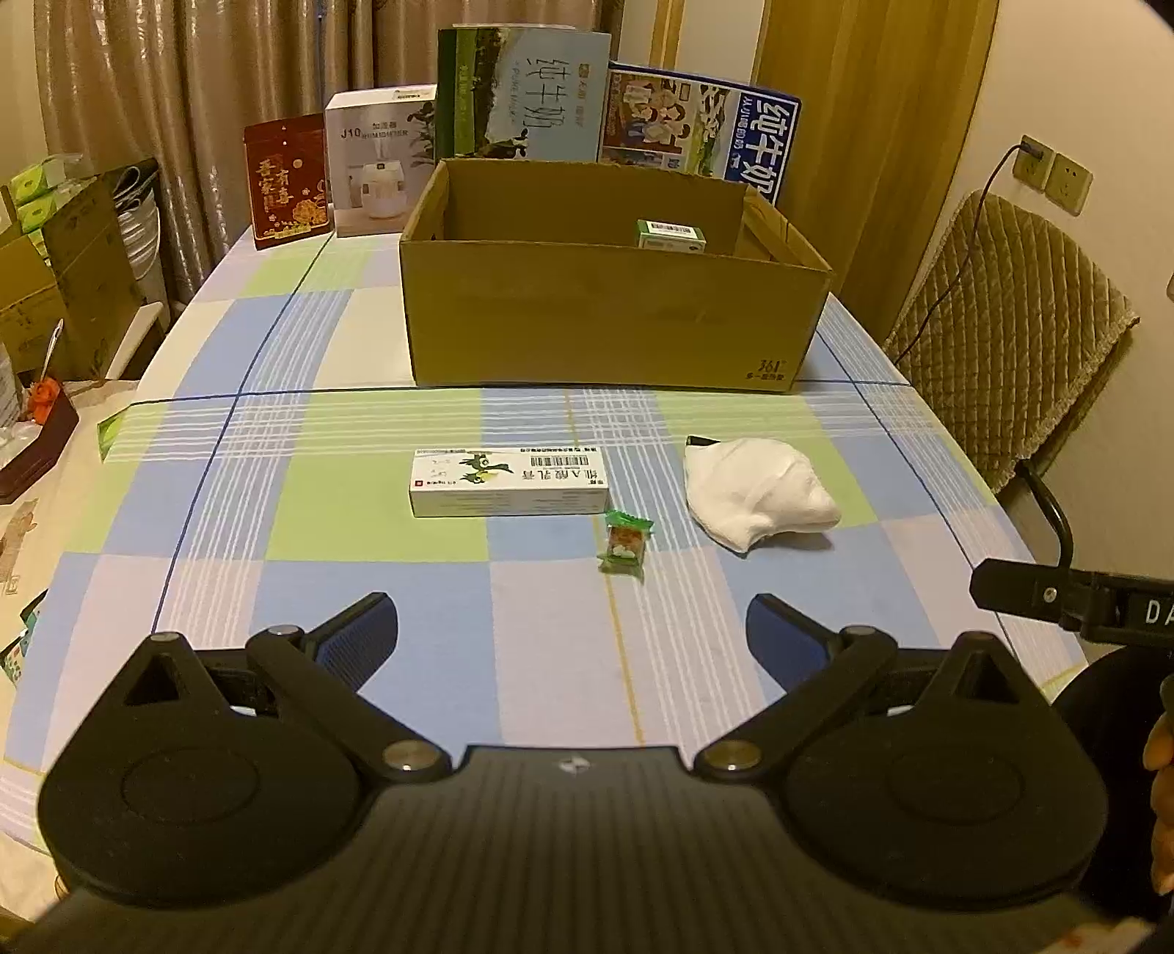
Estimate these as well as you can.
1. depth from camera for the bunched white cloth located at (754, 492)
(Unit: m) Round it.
About 0.34 m
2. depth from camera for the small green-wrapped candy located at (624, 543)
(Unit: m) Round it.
About 0.33 m
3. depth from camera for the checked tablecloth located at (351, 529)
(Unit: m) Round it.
About 0.33 m
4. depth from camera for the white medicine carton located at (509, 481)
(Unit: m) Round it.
About 0.34 m
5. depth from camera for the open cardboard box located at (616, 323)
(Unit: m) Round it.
About 0.40 m
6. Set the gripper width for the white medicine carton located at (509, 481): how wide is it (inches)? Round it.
About 2 in
